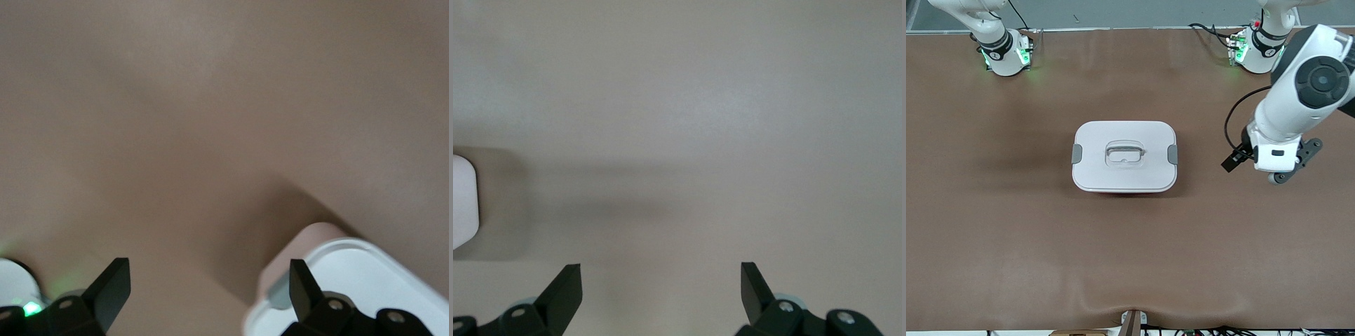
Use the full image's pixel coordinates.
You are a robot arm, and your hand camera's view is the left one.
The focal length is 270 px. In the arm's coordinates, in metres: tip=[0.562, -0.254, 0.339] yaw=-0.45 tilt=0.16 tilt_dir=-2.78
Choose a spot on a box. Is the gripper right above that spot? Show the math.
Box: pixel (350, 279)
Spot straight below the gripper: (241, 167)
Gap right in the image ≈ 0.153 m
Gap up in the image ≈ -0.123 m
Image right, in the arm's axes = (cos(yaw), sin(yaw)) = (cos(-0.45), sin(-0.45)) = (0.900, -0.435)
Image up, in the arm's axes = (-sin(yaw), cos(yaw)) = (0.435, 0.900)
Move = gap right · image right + gap up · image up = 0.153 · (0.900, -0.435) + (-0.123) · (0.435, 0.900) = (0.084, -0.177) m
New position = tip + move = (0.562, -0.254) + (0.084, -0.177) = (0.646, -0.431) m
Distance to move = √(0.084² + (-0.177)²) = 0.196 m
Lined up (within 0.02 m)? 0.196 ≥ 0.02, so no
